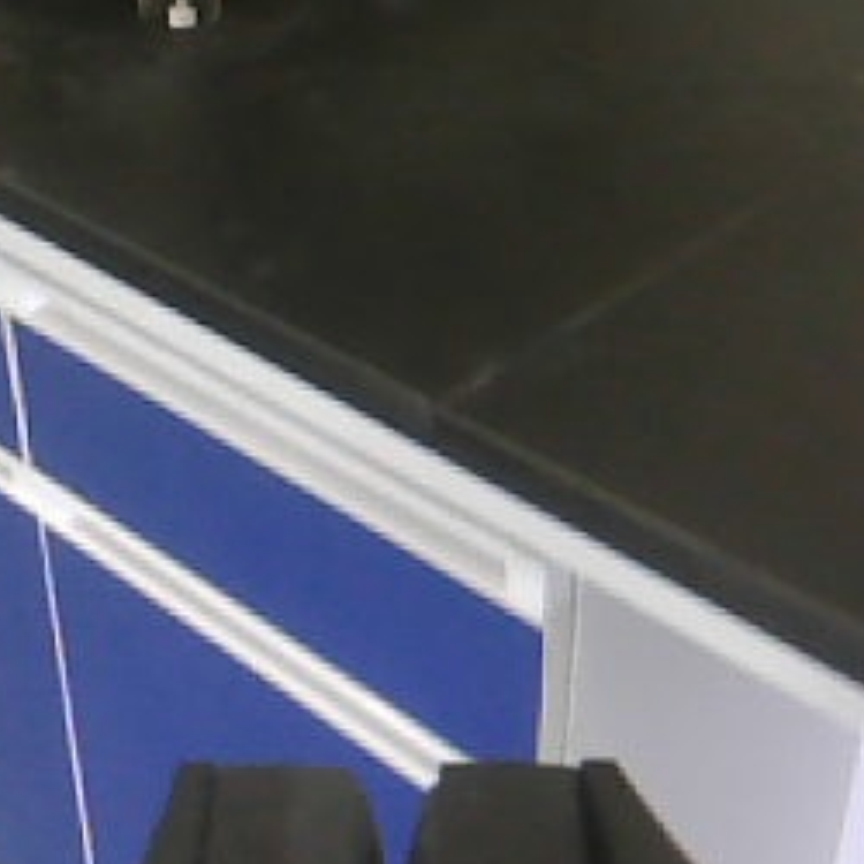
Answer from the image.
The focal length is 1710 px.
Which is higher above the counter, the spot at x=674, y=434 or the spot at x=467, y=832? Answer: the spot at x=467, y=832
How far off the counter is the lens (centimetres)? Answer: 38.7 centimetres
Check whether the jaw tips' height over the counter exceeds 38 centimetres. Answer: nope
